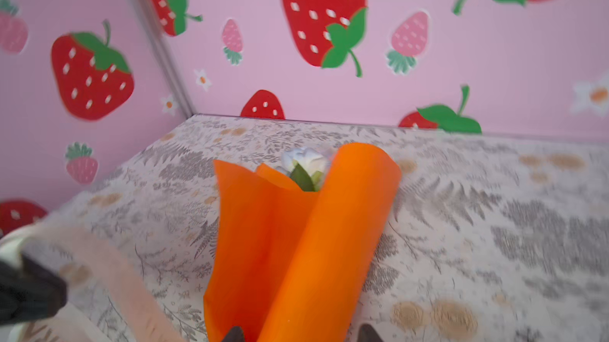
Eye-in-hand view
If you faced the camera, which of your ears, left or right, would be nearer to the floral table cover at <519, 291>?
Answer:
left
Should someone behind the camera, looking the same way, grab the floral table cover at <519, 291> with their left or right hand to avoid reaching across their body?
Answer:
right
